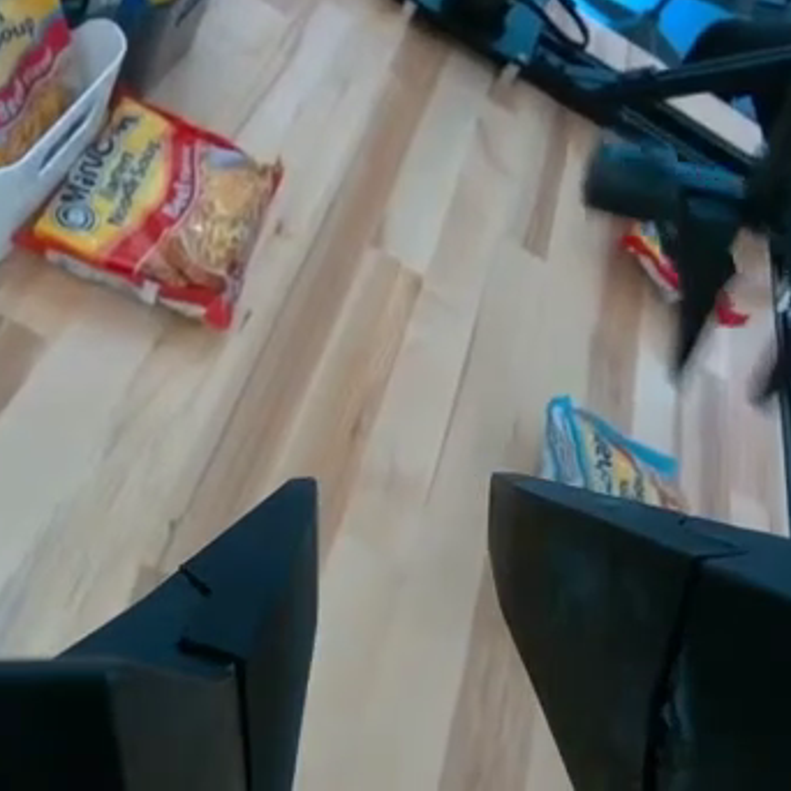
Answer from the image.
Input: Sharing only one half of the picture, left or right, which half would mostly show the blue-banded packet near (x=595, y=459)?
a. right b. left
Output: a. right
Input: If this photo were cropped to just its left half, would most of the blue-banded packet near (x=595, y=459) survive the crop?
a. yes b. no
Output: b. no
